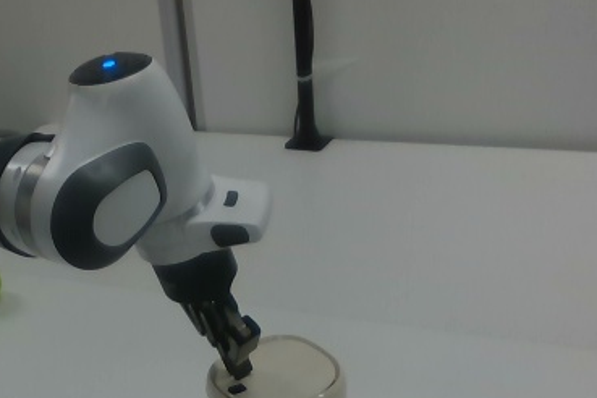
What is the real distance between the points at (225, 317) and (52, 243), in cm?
21.6
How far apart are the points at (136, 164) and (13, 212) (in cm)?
10.5
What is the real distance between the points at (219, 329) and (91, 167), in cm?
24.8
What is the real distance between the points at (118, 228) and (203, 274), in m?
0.138
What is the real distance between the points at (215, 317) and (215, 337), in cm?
3.1
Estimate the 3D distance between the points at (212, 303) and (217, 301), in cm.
0.5
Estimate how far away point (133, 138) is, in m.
0.777
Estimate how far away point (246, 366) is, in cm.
99.0
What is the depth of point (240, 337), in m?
0.908
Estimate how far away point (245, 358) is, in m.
0.984
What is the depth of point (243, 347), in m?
0.925
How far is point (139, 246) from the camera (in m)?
0.873
